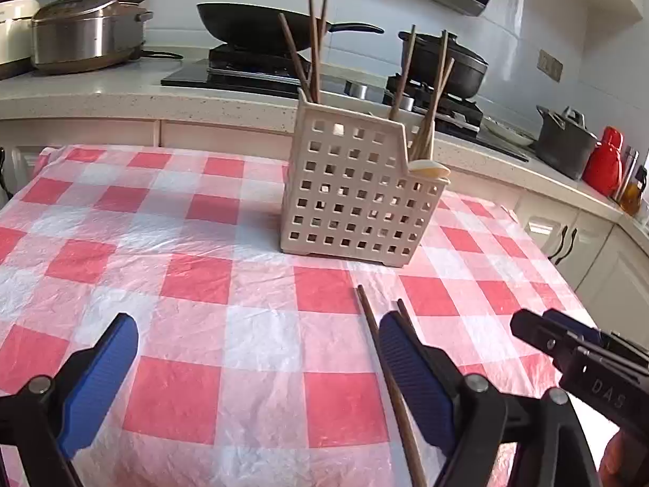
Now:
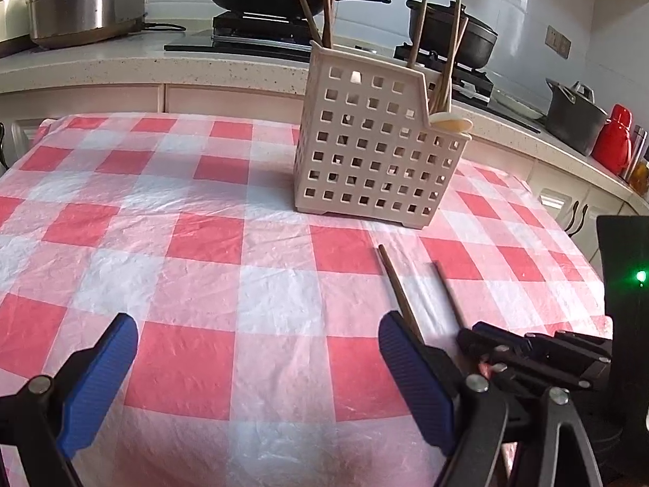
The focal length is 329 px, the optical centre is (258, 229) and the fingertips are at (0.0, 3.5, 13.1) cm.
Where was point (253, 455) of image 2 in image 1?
[234, 475]
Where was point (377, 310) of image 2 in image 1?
[352, 347]
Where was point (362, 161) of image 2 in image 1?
[344, 206]
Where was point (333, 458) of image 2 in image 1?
[306, 479]
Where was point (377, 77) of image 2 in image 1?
[359, 129]
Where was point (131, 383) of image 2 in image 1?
[128, 410]
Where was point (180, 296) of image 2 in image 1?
[172, 333]
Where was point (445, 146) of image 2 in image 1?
[424, 191]
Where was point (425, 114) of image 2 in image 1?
[404, 162]
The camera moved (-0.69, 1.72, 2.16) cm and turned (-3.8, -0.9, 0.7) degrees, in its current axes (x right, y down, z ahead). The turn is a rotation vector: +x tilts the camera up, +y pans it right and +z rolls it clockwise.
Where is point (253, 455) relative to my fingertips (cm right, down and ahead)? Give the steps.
Match in image 1: (234, 475)
Lens distortion: too large to triangulate
Estimated depth ~ 13.3 cm
Right of the camera ~ -0.2 cm
Down from the camera ~ 11.1 cm
Offset = (right, down, depth) - fingertips = (-0.2, 11.1, 13.3) - (0.0, 3.5, 13.1) = (-0.2, 7.6, 0.2) cm
Between the fingers? no
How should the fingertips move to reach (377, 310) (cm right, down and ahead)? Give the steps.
Match in image 1: (352, 347)
Lens distortion: small
Without the rotation = (352, 347) rotated by (3.8, 0.9, -0.7) degrees = (357, 322)
Shift in x = 357 - 377 = -20 px
Pixels from centre = 357 - 258 = 99 px
Depth = (focal length * move right - pixels from centre * move ahead) / shift = (329 * (-0.69) - 99 * 2.16) / (-20) = (-227.01 - 213.84) / (-20) = -440.85 / (-20) = 22.0 cm
Right of the camera ~ 8.6 cm
Down from the camera ~ 5.8 cm
Offset = (right, down, depth) - fingertips = (8.6, 5.8, 22.0) - (0.0, 3.5, 13.1) = (8.6, 2.3, 8.9) cm
Between the fingers? no
